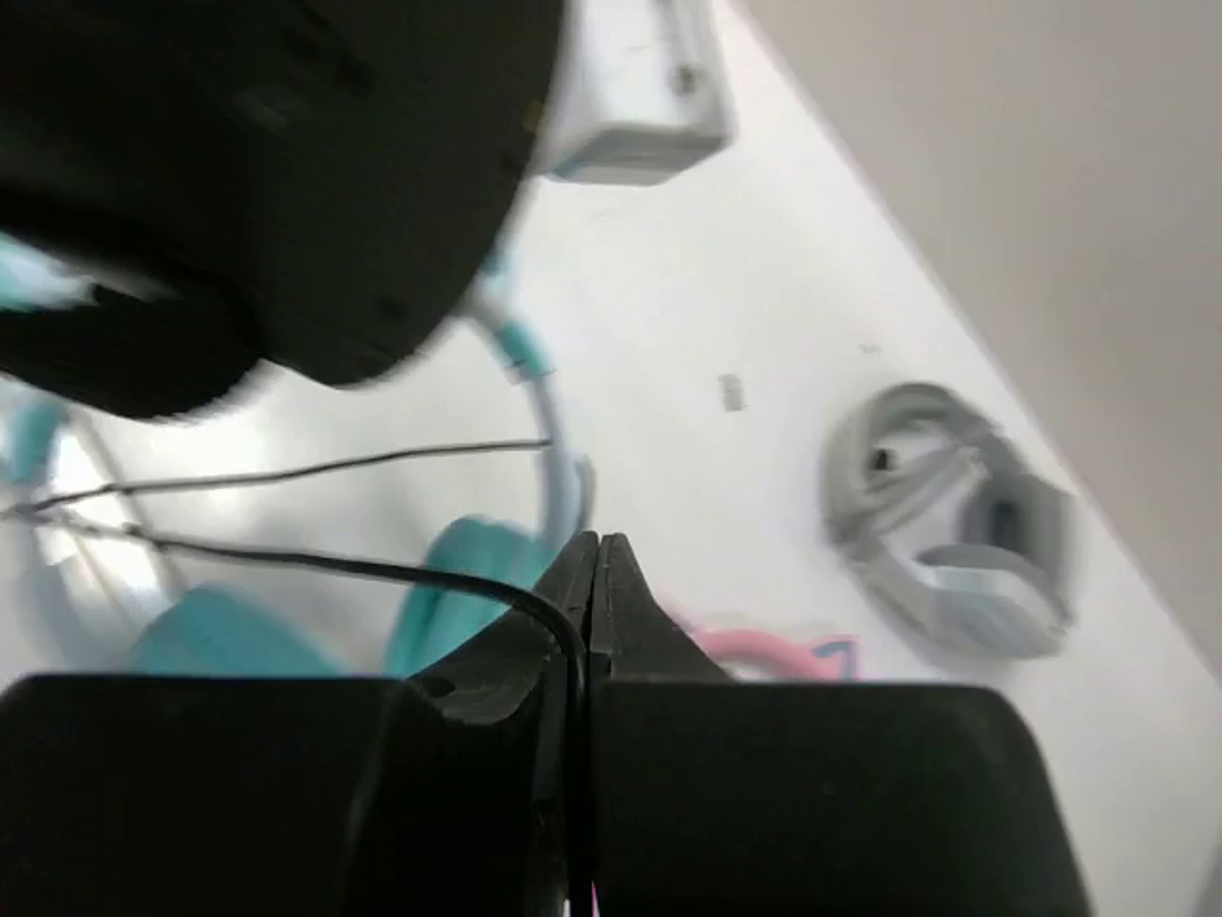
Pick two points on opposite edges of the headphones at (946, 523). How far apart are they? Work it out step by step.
Physical size ~ 21.4 cm
Edge pixels: (842, 424), (1064, 635)
Apparent size = sqrt((1064 - 842)**2 + (635 - 424)**2) = 306 px
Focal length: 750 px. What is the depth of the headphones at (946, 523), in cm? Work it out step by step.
Distance = focal length * physical size / apparent size = 750 * 21.4 / 306 = 52.5 cm
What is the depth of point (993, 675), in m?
0.582
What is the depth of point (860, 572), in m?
0.573
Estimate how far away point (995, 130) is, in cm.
64.4
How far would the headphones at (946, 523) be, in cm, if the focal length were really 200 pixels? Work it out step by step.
Distance = focal length * physical size / apparent size = 200 * 21.4 / 306 = 14.0 cm
